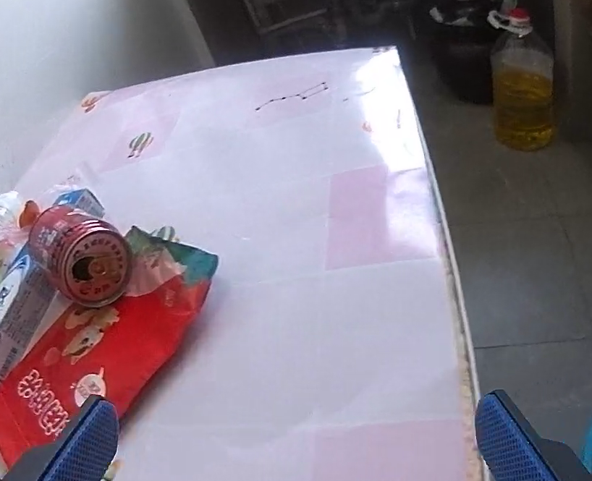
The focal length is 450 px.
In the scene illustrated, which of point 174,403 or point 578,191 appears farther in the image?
point 578,191

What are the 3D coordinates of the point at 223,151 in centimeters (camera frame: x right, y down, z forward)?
(-7.0, -8.7, 42.4)

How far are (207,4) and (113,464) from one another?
1.35 m

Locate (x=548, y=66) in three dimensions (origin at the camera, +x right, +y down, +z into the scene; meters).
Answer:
(0.579, -0.417, 0.853)

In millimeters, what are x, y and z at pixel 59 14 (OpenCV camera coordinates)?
(-471, -465, 720)

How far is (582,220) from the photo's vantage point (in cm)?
79.4

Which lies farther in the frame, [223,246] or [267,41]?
[267,41]

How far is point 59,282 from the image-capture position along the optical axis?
0.28 metres

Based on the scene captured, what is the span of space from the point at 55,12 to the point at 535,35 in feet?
3.36

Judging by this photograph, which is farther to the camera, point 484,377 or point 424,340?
point 484,377

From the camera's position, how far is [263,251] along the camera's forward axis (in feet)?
1.00

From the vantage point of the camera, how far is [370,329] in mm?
237

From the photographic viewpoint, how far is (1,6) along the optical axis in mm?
578

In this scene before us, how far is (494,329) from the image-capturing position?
70.5 cm

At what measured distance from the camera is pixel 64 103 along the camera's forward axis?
742 mm

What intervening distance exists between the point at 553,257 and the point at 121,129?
0.78m

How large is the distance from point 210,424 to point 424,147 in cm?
25.5

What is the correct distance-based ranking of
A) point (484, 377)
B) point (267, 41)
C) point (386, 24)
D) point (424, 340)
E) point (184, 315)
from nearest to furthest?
point (424, 340), point (184, 315), point (484, 377), point (386, 24), point (267, 41)

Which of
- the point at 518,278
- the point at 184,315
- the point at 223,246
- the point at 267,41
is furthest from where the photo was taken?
the point at 267,41

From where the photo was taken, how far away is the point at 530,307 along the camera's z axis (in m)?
0.71

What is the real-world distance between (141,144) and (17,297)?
0.25m

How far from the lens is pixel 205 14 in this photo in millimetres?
1226

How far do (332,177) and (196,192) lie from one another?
12.6 cm
